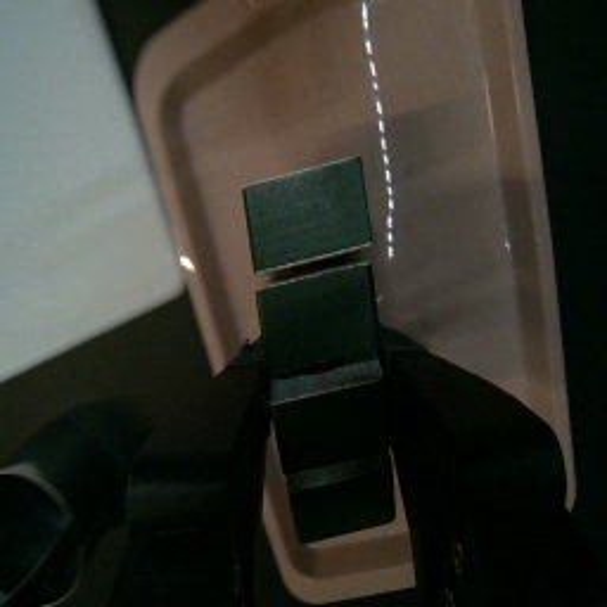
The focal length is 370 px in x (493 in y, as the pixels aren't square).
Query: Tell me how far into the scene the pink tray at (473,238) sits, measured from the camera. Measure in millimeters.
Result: 170 mm
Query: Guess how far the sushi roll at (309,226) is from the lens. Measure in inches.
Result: 3.8 in
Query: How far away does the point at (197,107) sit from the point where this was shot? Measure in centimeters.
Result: 16.3 cm
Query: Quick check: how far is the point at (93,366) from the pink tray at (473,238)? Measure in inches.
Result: 7.6 in
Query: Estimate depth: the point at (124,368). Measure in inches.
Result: 7.5 in
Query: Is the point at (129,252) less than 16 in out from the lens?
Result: yes
